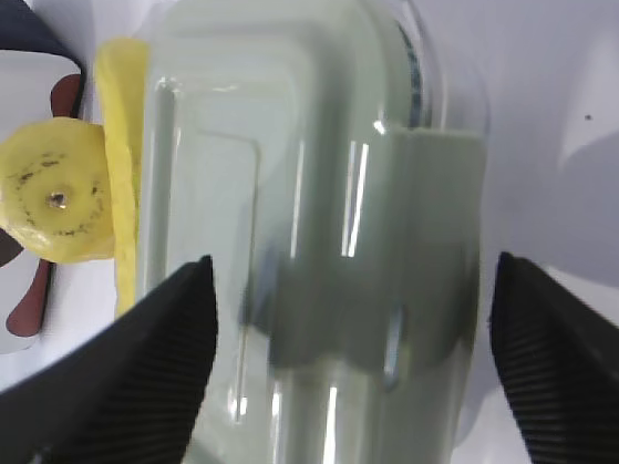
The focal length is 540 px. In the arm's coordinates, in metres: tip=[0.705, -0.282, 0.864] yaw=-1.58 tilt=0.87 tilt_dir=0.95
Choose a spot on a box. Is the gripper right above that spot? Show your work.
Box: at (310, 154)
Going straight down, the gripper lands at: (351, 292)
Gap right in the picture ~ 0.011 m (as if seen from straight overhead; perspective puts the point's pixel left of the landing spot)
Gap up in the picture ~ 0.029 m
Picture right, in the arm's axes = (cos(yaw), sin(yaw)) = (cos(-1.58), sin(-1.58)) = (-0.009, -1.000)
Picture up, in the arm's axes = (-sin(yaw), cos(yaw)) = (1.000, -0.009)
Move = gap right * picture right + gap up * picture up = 0.011 * (-0.009, -1.000) + 0.029 * (1.000, -0.009) = (0.029, -0.011) m
Target = tip + move = (0.705, -0.282) + (0.029, -0.011) = (0.734, -0.293) m
Length of the move = sqrt(0.029**2 + (-0.011)**2) = 0.031 m
Lined up (within 0.02 m)? 0.031 >= 0.02, so no
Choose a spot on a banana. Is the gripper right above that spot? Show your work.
Banana: at (111, 144)
Going straight down, the gripper lands at: (351, 292)
Gap right in the picture ~ -0.148 m
Gap up in the picture ~ 0.044 m
Picture right, in the arm's axes = (cos(yaw), sin(yaw)) = (cos(-1.58), sin(-1.58)) = (-0.009, -1.000)
Picture up, in the arm's axes = (-sin(yaw), cos(yaw)) = (1.000, -0.009)
Move = gap right * picture right + gap up * picture up = -0.148 * (-0.009, -1.000) + 0.044 * (1.000, -0.009) = (0.045, 0.148) m
Target = tip + move = (0.705, -0.282) + (0.045, 0.148) = (0.750, -0.134) m
Length of the move = sqrt(0.045**2 + 0.148**2) = 0.155 m
Lined up (within 0.02 m)? 0.155 >= 0.02, so no
